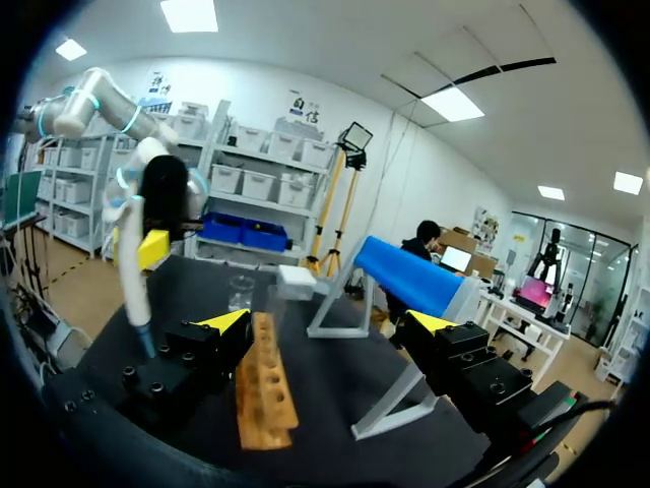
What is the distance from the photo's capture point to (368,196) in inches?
107.40

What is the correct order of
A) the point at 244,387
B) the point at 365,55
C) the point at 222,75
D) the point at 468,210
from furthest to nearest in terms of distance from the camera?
the point at 468,210
the point at 222,75
the point at 365,55
the point at 244,387

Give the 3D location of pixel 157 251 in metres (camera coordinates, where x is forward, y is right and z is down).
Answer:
(0.155, -0.162, 0.012)

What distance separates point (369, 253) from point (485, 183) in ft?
15.472

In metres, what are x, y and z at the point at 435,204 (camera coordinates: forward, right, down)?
(3.177, 1.727, -0.549)

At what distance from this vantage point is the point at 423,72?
1.529m

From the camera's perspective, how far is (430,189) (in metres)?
3.077

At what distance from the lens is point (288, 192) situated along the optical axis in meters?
1.885

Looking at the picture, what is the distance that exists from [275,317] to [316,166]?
1860mm

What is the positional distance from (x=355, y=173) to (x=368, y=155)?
0.623 meters

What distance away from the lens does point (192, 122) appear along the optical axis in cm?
149.8

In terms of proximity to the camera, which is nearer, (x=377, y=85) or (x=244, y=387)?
(x=244, y=387)

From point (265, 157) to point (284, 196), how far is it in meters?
0.406

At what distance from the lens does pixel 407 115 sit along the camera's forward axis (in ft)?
8.456

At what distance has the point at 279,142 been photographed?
179.6cm

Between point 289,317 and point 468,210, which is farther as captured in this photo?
point 468,210

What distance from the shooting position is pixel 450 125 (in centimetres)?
240.3

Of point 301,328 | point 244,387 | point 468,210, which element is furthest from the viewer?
point 468,210

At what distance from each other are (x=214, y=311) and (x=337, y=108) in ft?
8.679

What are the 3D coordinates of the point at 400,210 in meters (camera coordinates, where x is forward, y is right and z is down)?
(2.969, 1.030, -0.398)

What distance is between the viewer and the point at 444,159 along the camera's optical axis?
3.064 meters

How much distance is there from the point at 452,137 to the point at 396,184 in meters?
1.325

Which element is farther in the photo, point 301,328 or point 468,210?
point 468,210
